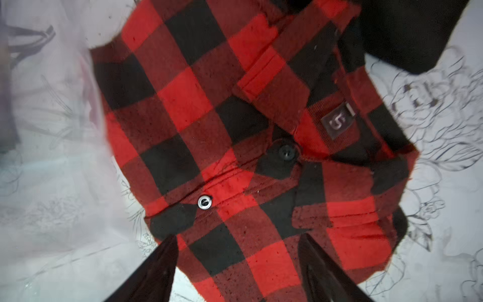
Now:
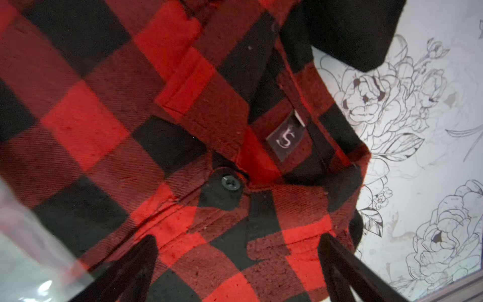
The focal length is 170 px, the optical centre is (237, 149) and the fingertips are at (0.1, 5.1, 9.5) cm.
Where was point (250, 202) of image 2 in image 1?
[302, 170]
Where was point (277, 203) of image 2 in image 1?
[325, 175]
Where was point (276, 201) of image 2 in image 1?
[325, 172]
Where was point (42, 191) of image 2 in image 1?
[152, 139]
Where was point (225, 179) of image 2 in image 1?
[282, 149]
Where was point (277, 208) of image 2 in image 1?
[325, 179]
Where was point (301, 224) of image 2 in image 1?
[345, 199]
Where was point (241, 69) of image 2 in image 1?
[306, 62]
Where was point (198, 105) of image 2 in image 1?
[268, 89]
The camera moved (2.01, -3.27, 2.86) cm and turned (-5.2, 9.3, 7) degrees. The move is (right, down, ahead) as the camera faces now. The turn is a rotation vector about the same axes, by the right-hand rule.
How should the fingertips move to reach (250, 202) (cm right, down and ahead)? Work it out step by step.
Match in image 1: (302, 170)
Lens distortion: small
Corrected for the turn = (302, 170) rotated by (5.2, -9.3, -7) degrees = (273, 148)
Shift in y = 148 - 202 = -54 px
Pixels from centre = 148 - 149 = -1 px
Depth = (focal length * move down - pixels from centre * move ahead) / shift = (170 * (-3.27) - (-1) * 2.86) / (-54) = (-555.9 - (-2.86)) / (-54) = -553.04 / (-54) = 10.2 cm
Right of the camera ~ 0.8 cm
Down from the camera ~ 3.0 cm
Offset = (right, down, depth) - fingertips = (0.8, 3.0, 10.2) - (0.1, 5.1, 9.5) = (0.7, -2.1, 0.7) cm
Between the fingers? no
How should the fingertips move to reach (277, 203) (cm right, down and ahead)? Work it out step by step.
Match in image 1: (325, 175)
Lens distortion: small
Corrected for the turn = (325, 175) rotated by (5.2, -9.3, -7) degrees = (293, 150)
Shift in y = 150 - 203 = -53 px
Pixels from centre = 150 - 149 = 1 px
Depth = (focal length * move down - pixels from centre * move ahead) / shift = (170 * (-3.27) - 1 * 2.86) / (-53) = (-555.9 - 2.86) / (-53) = -558.76 / (-53) = 10.5 cm
Right of the camera ~ 2.4 cm
Down from the camera ~ 3.2 cm
Offset = (right, down, depth) - fingertips = (2.4, 3.2, 10.5) - (0.1, 5.1, 9.5) = (2.3, -1.9, 1.0) cm
Between the fingers? no
